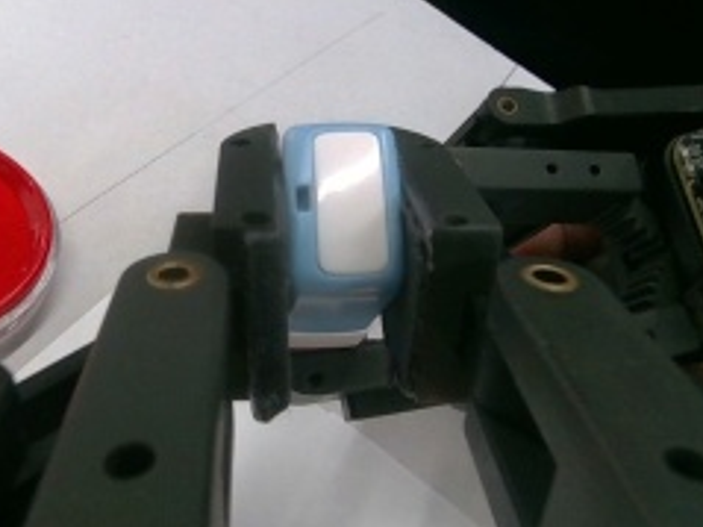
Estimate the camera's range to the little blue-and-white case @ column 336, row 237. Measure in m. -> Around 0.096 meters.
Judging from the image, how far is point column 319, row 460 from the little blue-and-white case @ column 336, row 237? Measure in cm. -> That's roughly 12.4 centimeters.
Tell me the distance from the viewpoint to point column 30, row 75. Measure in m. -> 0.240 meters, roughly.
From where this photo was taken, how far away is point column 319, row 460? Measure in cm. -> That's 20.1 centimeters.
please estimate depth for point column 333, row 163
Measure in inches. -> That's 3.9 inches.
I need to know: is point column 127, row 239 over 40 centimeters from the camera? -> no
